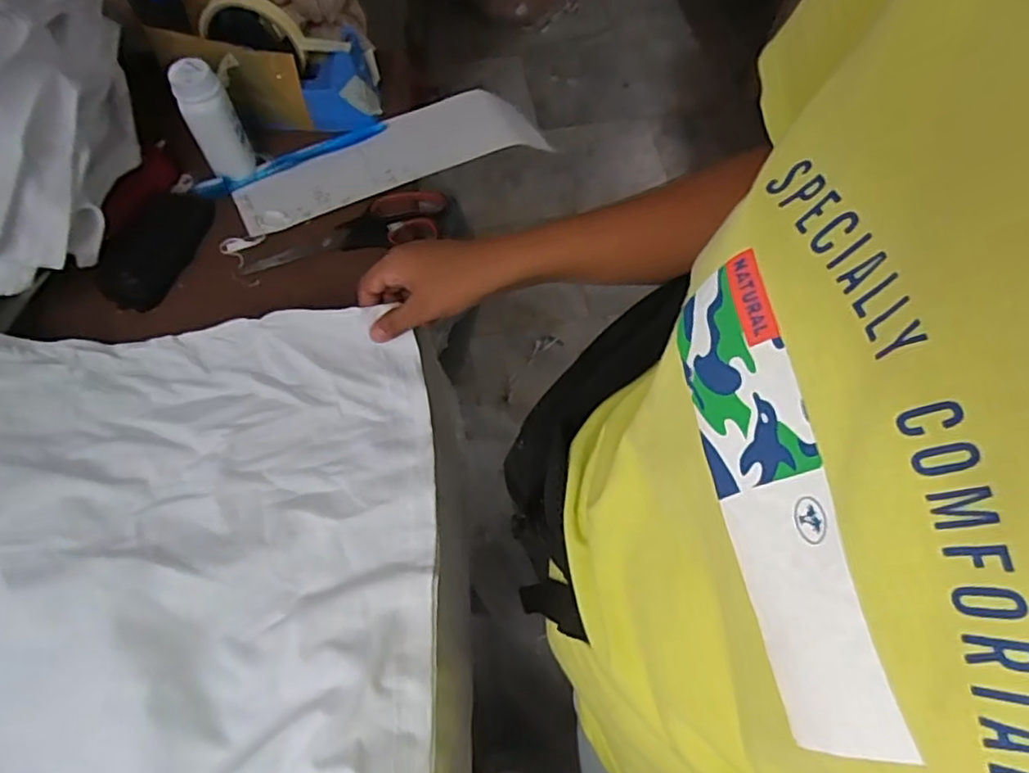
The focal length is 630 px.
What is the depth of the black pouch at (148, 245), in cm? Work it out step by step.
Edges: (191, 192), (111, 301)
True size across the line of sight ≈ 11.4 cm
Apparent size = √((191 − 111)² + (301 − 192)²) = 135 px
Distance = focal length × true size / apparent size = 630 × 11.4 / 135 = 53.2 cm
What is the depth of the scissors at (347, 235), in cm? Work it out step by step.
Edges: (242, 264), (451, 222)
True size across the line of sight ≈ 18.7 cm
Apparent size = √((451 − 242)² + (264 − 222)²) = 213 px
Distance = focal length × true size / apparent size = 630 × 18.7 / 213 = 55.3 cm
